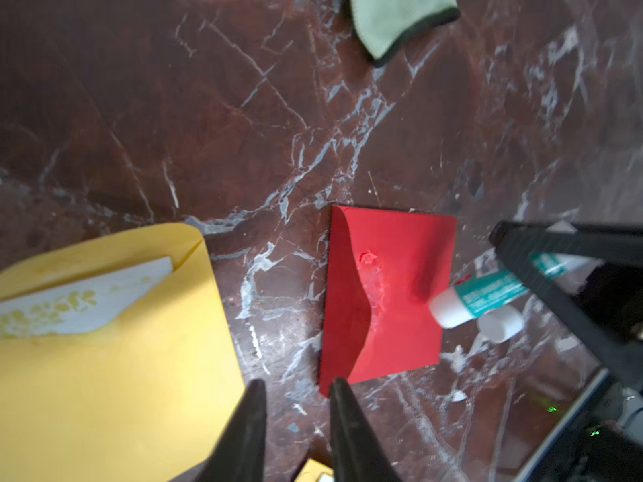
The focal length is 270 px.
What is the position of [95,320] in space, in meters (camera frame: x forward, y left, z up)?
(0.109, 0.099, -0.032)

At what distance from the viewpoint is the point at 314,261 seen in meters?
0.163

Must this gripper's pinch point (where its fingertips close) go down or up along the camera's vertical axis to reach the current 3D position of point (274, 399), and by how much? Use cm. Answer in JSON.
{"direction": "down", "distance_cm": 3.9}

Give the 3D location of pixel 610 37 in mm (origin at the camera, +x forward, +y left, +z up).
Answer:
(298, -289, 192)

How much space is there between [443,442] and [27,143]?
0.331 m

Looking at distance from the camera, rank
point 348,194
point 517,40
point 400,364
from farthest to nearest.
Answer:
point 517,40 > point 400,364 > point 348,194

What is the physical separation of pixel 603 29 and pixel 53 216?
469 millimetres

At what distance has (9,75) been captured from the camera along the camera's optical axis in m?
0.091

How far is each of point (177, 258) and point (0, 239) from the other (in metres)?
0.064

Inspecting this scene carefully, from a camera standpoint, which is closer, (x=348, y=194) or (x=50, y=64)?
(x=50, y=64)

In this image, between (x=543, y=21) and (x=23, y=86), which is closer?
(x=23, y=86)

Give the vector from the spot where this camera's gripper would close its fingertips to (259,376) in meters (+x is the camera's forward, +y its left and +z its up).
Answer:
(0.059, 0.028, -0.023)

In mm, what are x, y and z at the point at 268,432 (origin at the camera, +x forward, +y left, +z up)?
(161, 32, -108)

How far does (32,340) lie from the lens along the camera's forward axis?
0.328 ft

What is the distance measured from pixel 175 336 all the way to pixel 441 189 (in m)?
0.195

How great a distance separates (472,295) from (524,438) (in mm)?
252

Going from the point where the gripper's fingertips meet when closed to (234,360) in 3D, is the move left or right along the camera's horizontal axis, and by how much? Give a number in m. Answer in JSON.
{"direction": "left", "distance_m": 0.039}

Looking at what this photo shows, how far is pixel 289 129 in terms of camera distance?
0.146 m

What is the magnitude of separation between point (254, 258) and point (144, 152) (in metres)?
0.070

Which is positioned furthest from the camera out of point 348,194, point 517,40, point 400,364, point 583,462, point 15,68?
point 583,462

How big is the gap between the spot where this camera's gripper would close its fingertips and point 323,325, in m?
0.076

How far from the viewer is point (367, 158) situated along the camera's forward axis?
0.172 m

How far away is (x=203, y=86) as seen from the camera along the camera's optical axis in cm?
12.4

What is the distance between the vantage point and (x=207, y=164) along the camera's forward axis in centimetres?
12.8

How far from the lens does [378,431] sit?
205 millimetres

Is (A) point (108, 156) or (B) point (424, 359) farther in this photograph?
(B) point (424, 359)

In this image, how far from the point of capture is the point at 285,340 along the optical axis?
0.523 feet
